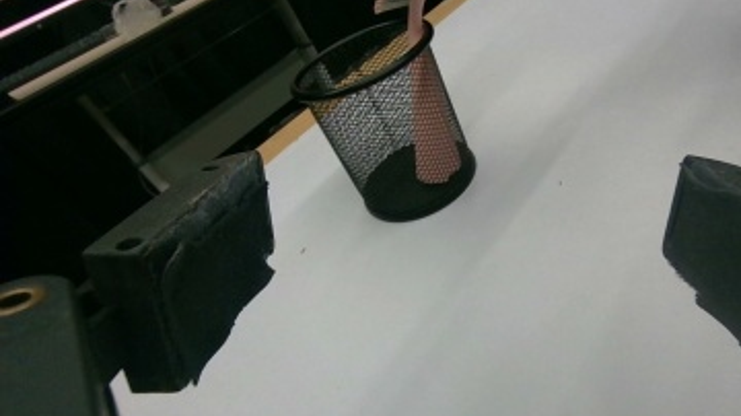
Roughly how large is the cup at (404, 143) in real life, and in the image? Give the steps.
Actual size ≈ 12.7 cm
Edges: (350, 36), (437, 209)
Size in pixels = sqrt((437 - 350)^2 + (209 - 36)^2) = 194 px
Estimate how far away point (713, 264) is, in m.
0.081
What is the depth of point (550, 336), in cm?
19.1
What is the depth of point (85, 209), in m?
1.400
